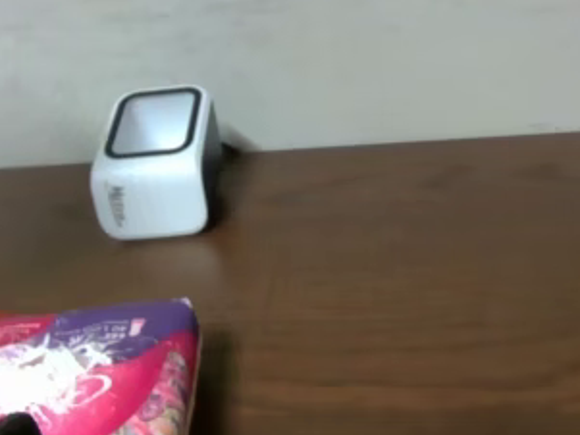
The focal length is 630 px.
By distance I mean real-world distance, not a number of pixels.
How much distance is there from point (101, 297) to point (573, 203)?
1.153 ft

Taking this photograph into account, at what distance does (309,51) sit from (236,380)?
329 mm

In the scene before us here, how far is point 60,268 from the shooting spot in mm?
491

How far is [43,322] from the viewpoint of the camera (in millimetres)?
328

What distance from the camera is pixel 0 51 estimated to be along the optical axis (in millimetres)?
621

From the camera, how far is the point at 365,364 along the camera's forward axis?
0.344 metres

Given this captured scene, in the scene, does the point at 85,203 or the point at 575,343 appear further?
the point at 85,203

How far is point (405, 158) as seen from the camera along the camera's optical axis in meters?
0.567

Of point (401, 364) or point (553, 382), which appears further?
point (401, 364)

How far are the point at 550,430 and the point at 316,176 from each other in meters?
0.327

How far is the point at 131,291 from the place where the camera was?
1.471ft

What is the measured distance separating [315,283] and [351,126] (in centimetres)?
22.6

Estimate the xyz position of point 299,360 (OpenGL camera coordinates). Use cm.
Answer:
(0.6, -8.2, -35.7)

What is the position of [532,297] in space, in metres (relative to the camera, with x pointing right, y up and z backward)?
(0.149, -0.049, -0.369)

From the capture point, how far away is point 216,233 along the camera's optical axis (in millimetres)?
498

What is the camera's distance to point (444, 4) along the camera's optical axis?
52.9cm

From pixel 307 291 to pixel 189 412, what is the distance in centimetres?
14.9

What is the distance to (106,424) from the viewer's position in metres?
0.258

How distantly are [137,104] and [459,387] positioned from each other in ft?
1.164

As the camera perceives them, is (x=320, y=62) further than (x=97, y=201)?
Yes

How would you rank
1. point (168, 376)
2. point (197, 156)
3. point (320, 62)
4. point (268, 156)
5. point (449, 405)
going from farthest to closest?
point (268, 156)
point (320, 62)
point (197, 156)
point (449, 405)
point (168, 376)

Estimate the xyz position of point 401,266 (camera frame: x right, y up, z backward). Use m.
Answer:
(0.077, -0.034, -0.421)

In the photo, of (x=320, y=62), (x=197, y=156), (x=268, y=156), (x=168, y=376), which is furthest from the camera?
(x=268, y=156)
